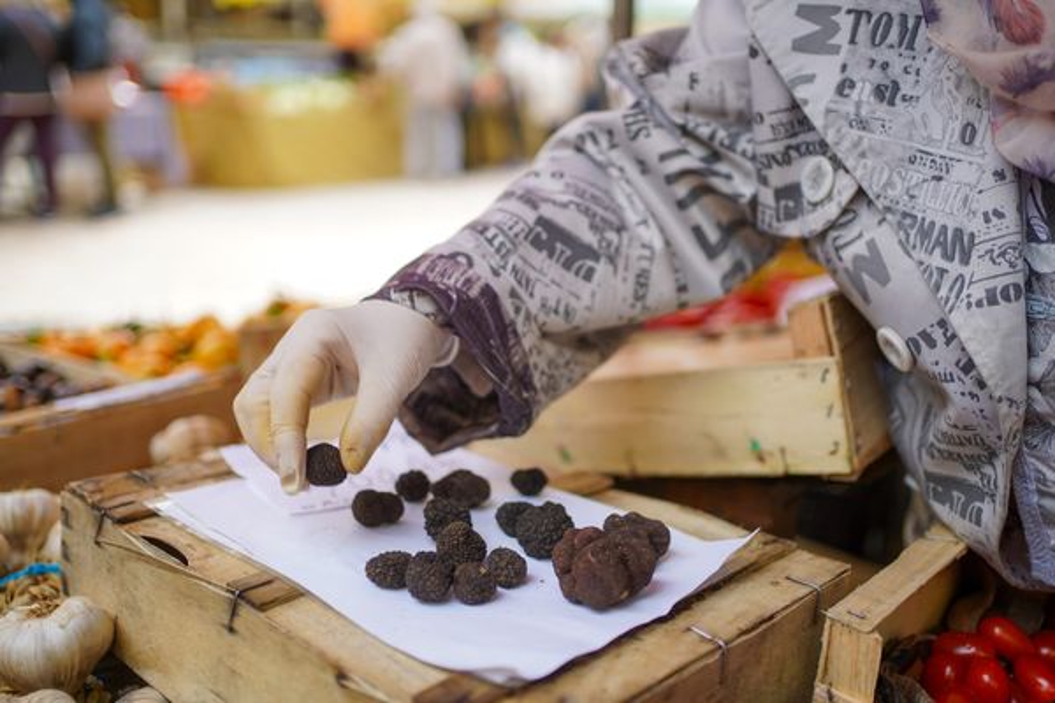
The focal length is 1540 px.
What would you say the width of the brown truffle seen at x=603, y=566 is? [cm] About 5.9 cm
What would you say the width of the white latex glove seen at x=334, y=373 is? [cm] About 9.3 cm
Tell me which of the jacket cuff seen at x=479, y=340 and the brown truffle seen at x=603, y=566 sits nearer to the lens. The brown truffle
